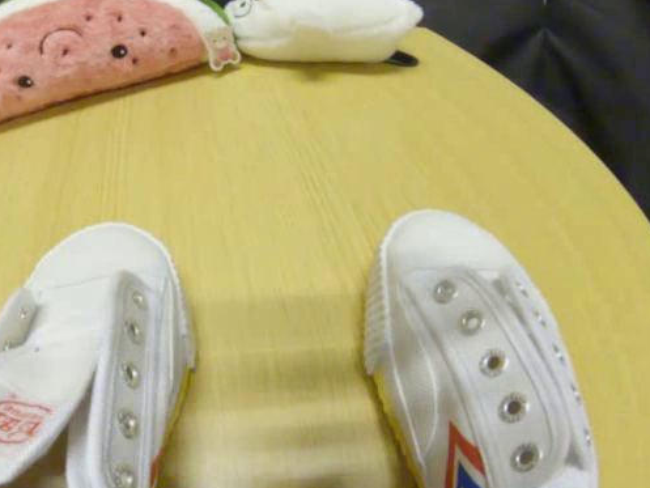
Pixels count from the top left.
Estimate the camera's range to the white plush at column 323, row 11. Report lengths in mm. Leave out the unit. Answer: 335
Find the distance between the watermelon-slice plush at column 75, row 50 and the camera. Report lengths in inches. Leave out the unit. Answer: 11.6
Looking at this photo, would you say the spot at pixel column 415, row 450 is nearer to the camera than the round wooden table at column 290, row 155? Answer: yes
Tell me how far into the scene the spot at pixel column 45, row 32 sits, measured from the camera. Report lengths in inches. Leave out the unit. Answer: 10.7
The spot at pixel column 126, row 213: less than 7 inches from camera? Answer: no
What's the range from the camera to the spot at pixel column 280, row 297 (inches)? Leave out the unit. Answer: 8.4
